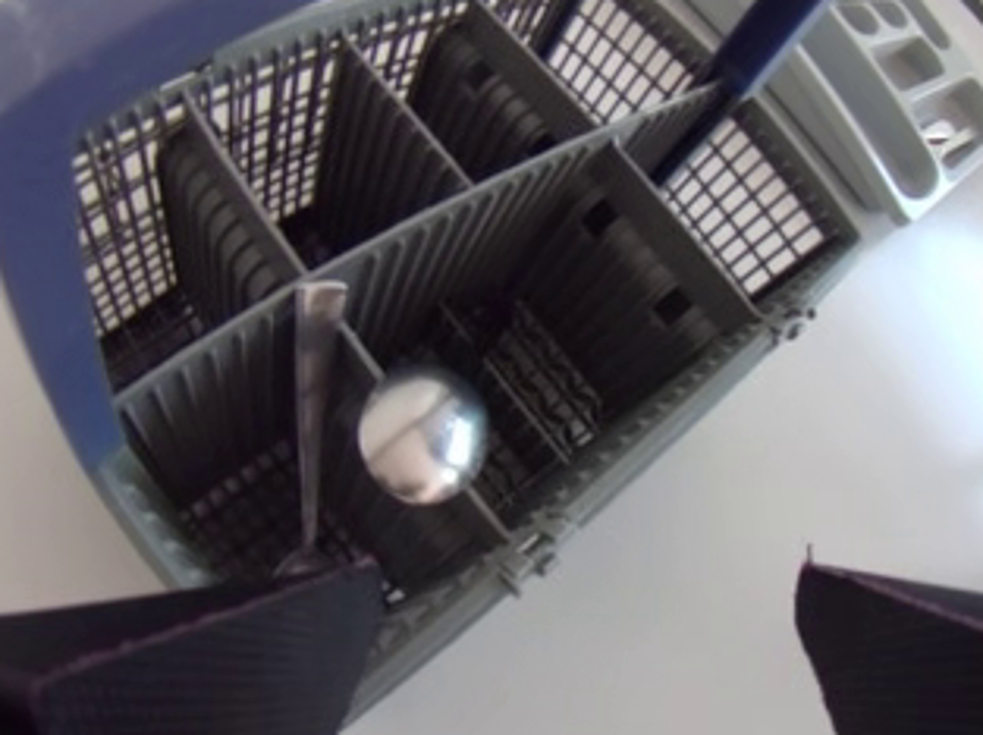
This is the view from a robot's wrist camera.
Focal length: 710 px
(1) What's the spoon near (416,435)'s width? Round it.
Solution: 3 centimetres
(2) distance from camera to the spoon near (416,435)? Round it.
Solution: 14 centimetres
